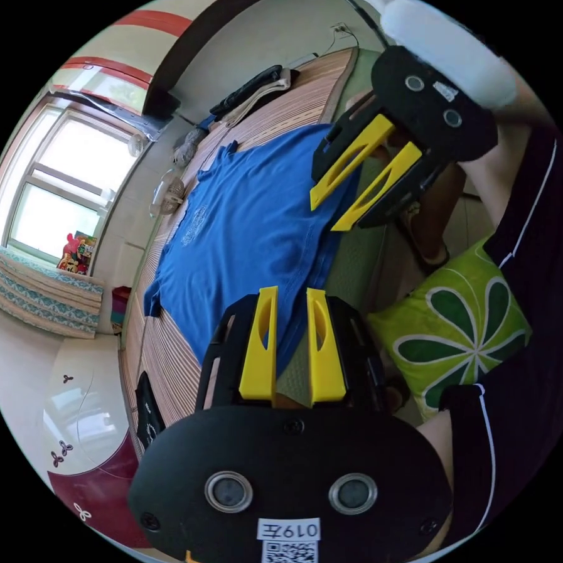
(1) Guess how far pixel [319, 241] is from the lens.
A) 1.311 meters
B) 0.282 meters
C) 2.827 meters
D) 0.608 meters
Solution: B) 0.282 meters
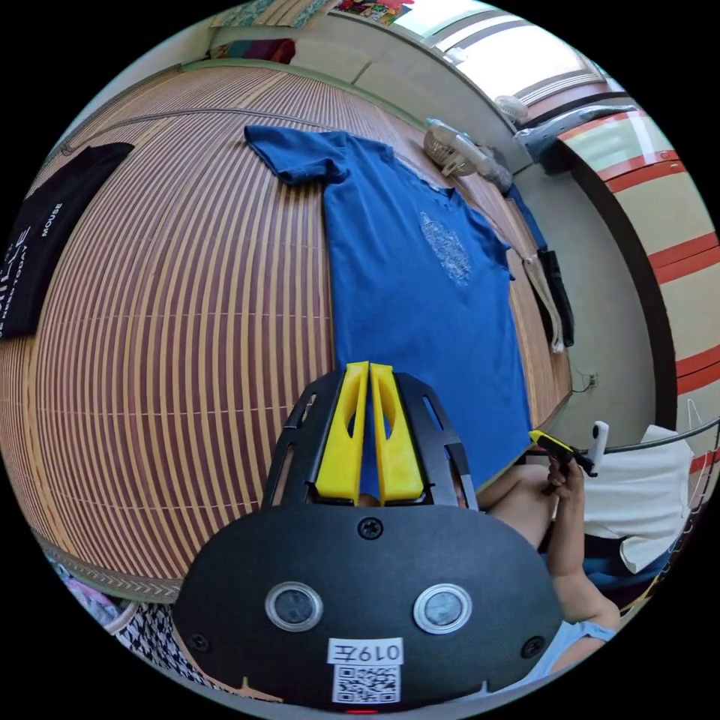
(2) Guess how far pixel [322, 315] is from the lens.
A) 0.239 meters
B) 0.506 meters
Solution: A) 0.239 meters
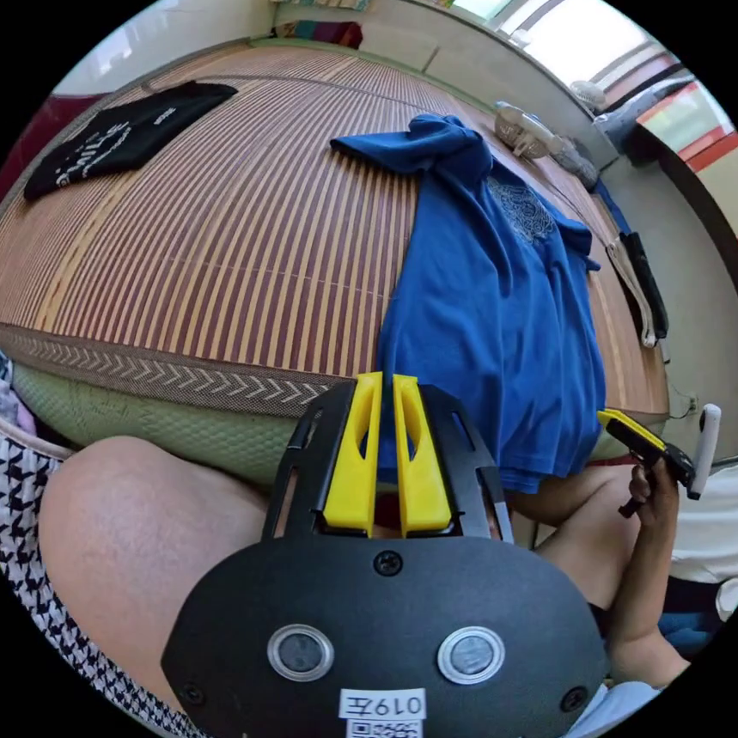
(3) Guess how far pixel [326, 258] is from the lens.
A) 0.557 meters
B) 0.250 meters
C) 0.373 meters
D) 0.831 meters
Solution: B) 0.250 meters
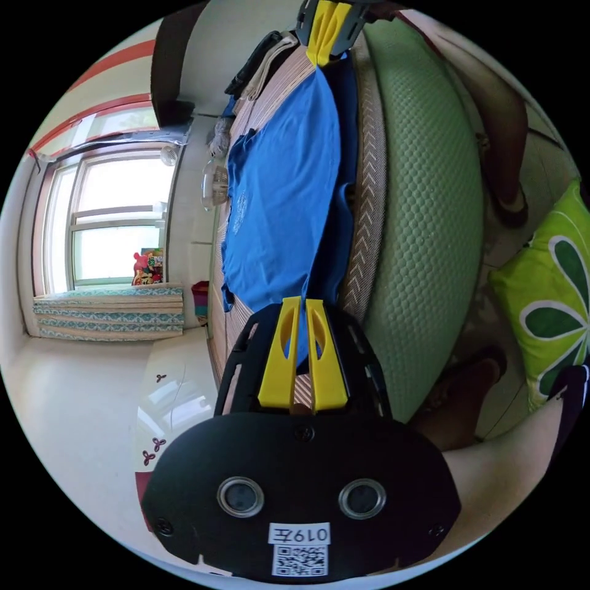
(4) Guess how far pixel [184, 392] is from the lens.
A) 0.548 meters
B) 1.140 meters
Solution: B) 1.140 meters
